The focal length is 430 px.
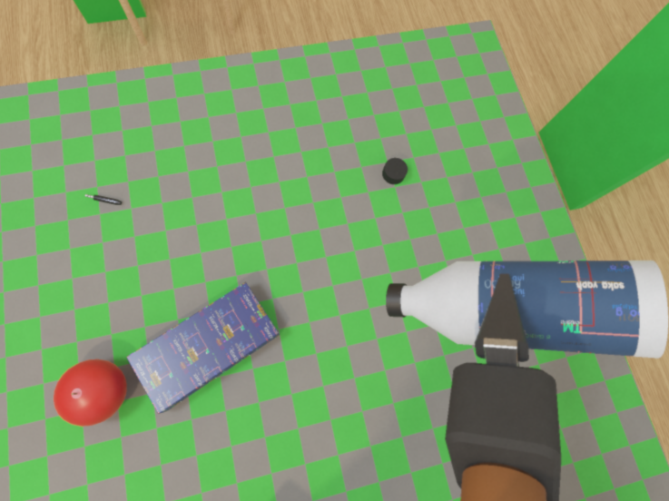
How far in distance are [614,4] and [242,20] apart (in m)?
1.821

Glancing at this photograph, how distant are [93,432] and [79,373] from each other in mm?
101

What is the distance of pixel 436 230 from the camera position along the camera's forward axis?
2.217 feet

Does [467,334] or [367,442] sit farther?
[367,442]

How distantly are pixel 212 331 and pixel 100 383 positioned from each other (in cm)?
14.1

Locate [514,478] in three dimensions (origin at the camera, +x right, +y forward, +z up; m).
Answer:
(0.096, 0.229, -0.122)

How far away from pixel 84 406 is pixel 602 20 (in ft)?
8.469

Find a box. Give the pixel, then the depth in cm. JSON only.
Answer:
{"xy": [201, 348], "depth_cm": 56.7}

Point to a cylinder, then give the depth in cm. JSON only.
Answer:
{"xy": [395, 171], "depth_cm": 67.6}

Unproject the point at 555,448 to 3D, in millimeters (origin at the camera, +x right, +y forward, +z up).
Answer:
(114, 220, -102)

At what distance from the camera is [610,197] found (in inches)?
70.62

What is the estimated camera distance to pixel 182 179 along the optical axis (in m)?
0.667

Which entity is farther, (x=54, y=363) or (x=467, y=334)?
(x=54, y=363)

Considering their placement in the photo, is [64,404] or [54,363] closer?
[64,404]

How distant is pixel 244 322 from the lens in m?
0.580

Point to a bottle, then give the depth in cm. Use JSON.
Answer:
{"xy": [548, 303], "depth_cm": 30.0}

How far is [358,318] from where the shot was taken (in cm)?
63.0

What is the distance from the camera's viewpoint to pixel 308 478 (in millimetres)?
569

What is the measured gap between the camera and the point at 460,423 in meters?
0.239

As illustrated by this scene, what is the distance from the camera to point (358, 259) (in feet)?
2.146
